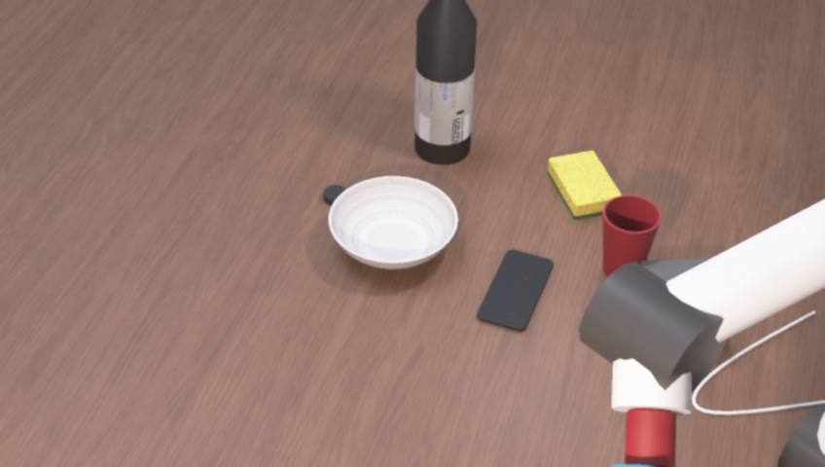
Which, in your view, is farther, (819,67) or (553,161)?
(819,67)

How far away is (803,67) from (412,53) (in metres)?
0.670

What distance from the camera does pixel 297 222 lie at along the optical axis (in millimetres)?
1838

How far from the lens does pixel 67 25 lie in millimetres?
2211

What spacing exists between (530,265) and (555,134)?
314 millimetres

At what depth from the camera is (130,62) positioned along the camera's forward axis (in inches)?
83.88

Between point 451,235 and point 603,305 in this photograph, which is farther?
point 451,235

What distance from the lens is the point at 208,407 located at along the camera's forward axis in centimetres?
158.0

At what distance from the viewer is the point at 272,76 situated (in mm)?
2106

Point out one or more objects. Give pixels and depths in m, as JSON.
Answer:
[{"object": "cup", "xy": [629, 220], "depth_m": 1.751}, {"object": "phone", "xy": [515, 290], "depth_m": 1.728}]

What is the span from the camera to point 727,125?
2021 millimetres

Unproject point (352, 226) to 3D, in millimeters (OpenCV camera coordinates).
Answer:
(-87, -11, 1813)

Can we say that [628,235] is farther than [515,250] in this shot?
No

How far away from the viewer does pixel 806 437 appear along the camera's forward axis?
1355 mm

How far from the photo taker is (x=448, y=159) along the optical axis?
1.931 meters

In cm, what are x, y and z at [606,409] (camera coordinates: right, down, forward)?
(24.6, 22.2, 158.5)

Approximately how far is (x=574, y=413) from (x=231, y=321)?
0.475 meters

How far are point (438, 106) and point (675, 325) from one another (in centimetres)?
85.0
